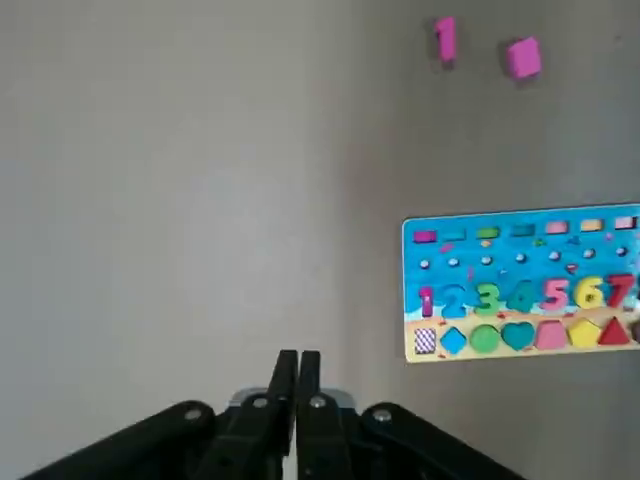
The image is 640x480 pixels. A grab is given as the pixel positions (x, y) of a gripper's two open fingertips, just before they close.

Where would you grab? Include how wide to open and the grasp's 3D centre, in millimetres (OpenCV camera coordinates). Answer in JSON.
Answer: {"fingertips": [[499, 68], [544, 51]], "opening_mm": 46, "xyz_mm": [203, -188, 389]}

